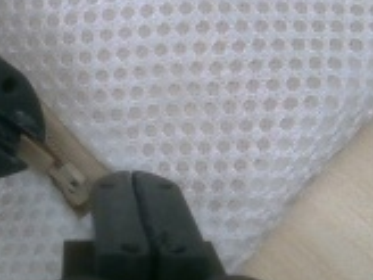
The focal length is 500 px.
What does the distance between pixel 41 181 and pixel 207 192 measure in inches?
1.45

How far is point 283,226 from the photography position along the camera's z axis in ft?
0.380

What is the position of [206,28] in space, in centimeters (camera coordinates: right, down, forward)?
(0.4, -2.5, 11.7)

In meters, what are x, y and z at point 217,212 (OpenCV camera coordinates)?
(0.006, 0.015, 0.107)

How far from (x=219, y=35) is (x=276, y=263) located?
5.2cm

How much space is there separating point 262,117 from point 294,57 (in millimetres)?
15

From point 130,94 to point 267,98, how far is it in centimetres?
3.0

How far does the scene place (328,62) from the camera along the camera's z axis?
0.116 m

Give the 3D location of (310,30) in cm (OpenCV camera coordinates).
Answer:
(2.6, -2.4, 11.8)

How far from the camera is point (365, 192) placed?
4.65 inches

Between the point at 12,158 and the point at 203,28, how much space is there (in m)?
0.054

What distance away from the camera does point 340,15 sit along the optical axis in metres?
0.120

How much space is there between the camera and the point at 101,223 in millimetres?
74

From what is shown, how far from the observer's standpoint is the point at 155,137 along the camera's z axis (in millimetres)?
111

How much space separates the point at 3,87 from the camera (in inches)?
3.29

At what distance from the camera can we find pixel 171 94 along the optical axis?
113mm

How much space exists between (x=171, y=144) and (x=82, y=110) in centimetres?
2.2

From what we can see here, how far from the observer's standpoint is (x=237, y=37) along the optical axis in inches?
4.58
